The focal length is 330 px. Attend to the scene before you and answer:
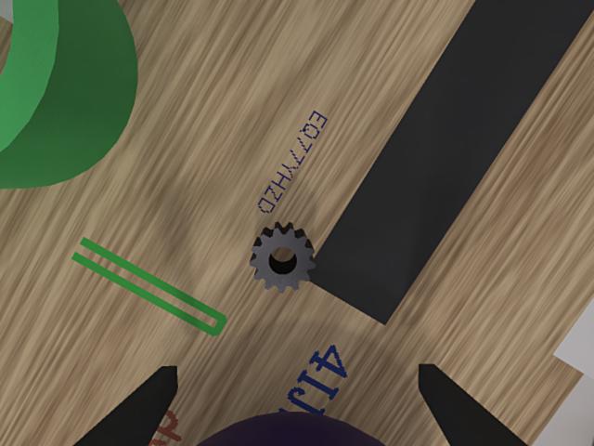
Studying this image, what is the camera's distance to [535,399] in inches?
6.32

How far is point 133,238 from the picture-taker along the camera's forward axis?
0.468ft

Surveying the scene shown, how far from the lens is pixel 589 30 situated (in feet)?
0.460

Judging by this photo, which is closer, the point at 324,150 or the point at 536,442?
the point at 324,150

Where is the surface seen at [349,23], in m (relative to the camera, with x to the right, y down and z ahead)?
(0.022, -0.082, 0.136)

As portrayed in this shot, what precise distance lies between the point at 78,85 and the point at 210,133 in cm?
4.9

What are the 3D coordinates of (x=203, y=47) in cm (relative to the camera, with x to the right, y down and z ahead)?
(-3.8, -7.1, 13.4)

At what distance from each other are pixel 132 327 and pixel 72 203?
5.9 centimetres

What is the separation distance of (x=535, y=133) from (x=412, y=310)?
95 mm

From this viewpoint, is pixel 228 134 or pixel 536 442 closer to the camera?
pixel 228 134

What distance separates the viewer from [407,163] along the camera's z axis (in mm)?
144

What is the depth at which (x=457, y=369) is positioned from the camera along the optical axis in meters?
0.157

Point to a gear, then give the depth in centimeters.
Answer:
(284, 268), 13.4 centimeters

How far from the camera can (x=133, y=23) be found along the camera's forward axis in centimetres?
13.2

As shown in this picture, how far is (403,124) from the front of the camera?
0.142 metres

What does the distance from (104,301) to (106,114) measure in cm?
8.0

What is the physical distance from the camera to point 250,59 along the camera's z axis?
0.136 m
